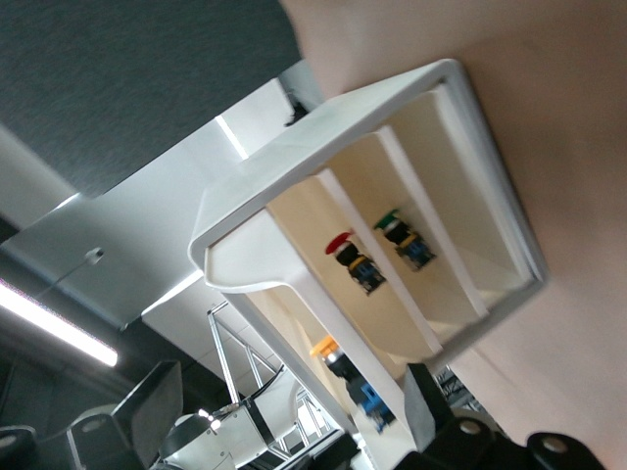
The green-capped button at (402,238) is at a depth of 18.2 inches.
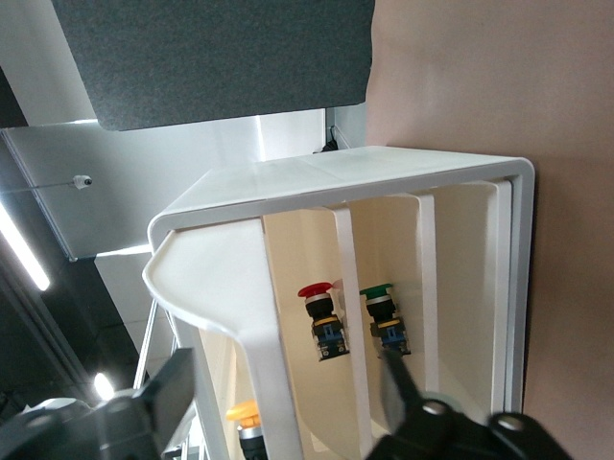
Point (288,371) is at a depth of 5.0 inches.
